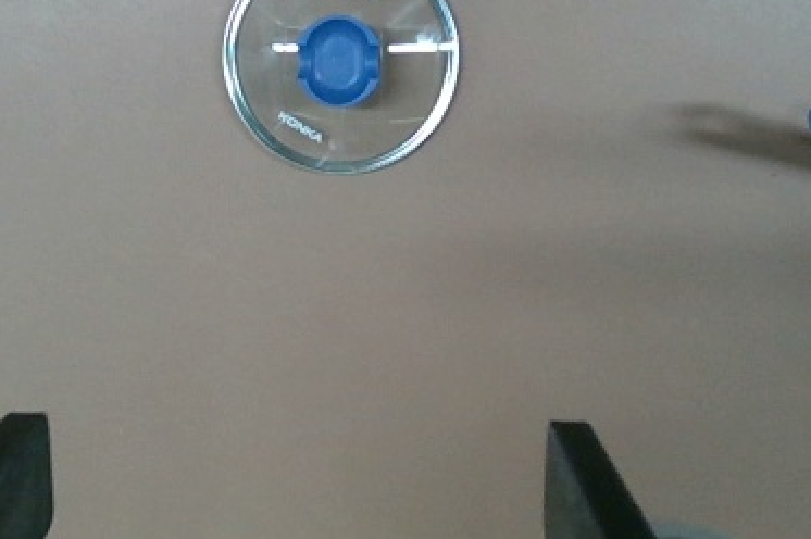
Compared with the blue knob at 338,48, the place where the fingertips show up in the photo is lower.
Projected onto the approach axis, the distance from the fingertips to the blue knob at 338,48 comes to 0.414 m.
